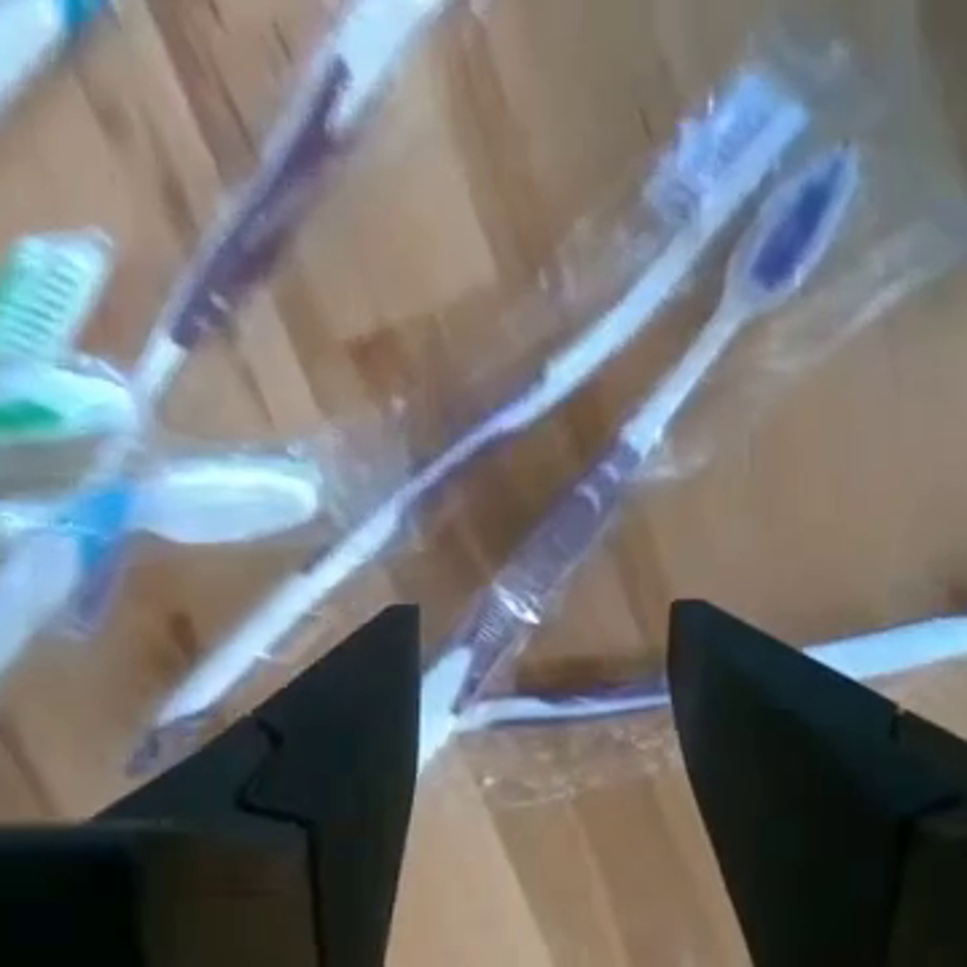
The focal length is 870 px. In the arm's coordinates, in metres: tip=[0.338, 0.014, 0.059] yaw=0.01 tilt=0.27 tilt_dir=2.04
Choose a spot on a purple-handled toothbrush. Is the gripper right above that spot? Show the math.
Purple-handled toothbrush: at (600, 506)
Where the gripper would land: (569, 546)
Offset right in the picture ≈ 0.005 m
Offset up in the picture ≈ 0.008 m
Picture right, in the arm's axes = (cos(yaw), sin(yaw)) = (cos(0.01), sin(0.01)) = (1.000, 0.010)
Picture up, in the arm's axes = (-sin(yaw), cos(yaw)) = (-0.010, 1.000)
Move = offset right × picture right + offset up × picture up = 0.005 × (1.000, 0.010) + 0.008 × (-0.010, 1.000) = (0.005, 0.008) m
Goal = tip + move = (0.338, 0.014) + (0.005, 0.008) = (0.343, 0.022) m
Length of the move = √(0.005² + 0.008²) = 0.009 m
Lined up (within 0.02 m)? 0.009 < 0.02, so yes
